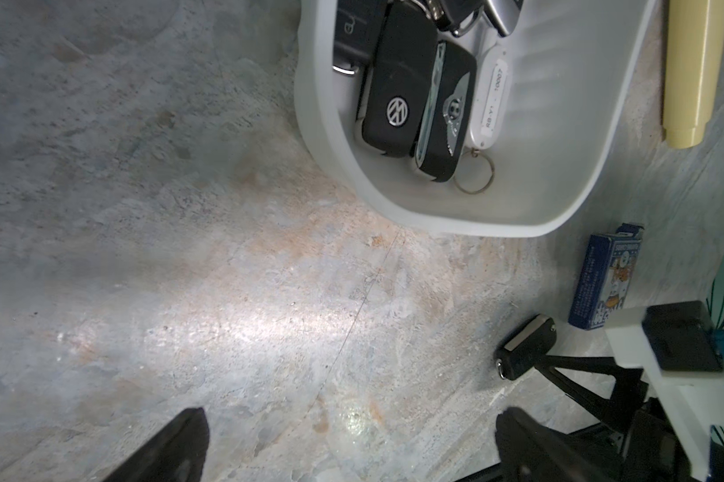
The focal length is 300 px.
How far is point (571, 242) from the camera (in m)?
0.277
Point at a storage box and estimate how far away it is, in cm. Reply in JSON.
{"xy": [612, 249], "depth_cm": 27.7}
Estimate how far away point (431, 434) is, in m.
0.253
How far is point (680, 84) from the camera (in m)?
0.266
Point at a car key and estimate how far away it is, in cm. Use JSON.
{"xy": [529, 342], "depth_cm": 26.0}
